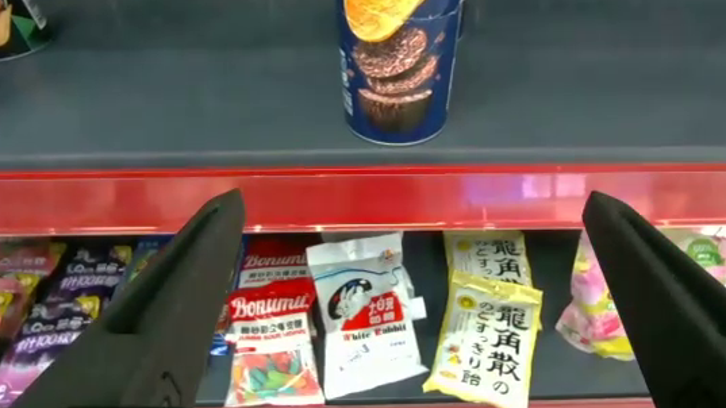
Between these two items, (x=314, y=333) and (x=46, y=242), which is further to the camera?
(x=46, y=242)

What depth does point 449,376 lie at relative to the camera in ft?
1.827

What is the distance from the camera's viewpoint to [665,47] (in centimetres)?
35.2

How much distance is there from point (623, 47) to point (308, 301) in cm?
46.2

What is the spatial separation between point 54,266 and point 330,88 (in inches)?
24.89

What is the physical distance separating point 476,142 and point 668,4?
0.304m

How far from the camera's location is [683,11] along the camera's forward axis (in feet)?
1.321

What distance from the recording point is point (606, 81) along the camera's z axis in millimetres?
315

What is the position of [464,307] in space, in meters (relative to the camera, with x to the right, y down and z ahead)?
(0.142, 0.148, 0.624)

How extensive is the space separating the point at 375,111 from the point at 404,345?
412 mm

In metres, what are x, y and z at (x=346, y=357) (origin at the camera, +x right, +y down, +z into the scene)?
(-0.022, 0.202, 0.579)

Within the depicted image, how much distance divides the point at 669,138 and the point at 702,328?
0.766 feet

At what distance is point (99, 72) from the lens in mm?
349

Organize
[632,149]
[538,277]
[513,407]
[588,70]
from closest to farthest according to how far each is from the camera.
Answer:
[632,149], [588,70], [513,407], [538,277]

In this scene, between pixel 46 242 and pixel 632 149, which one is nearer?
pixel 632 149

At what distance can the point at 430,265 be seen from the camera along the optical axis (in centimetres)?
69.7

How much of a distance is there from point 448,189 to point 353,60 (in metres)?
0.090

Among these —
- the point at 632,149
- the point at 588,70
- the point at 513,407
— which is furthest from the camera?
the point at 513,407

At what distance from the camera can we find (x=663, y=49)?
1.150 feet

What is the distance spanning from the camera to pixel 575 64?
1.094 ft

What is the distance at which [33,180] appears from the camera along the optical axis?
26.6 centimetres

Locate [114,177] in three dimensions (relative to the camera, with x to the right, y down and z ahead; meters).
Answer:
(-0.145, -0.015, 0.265)

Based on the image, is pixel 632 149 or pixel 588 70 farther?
pixel 588 70
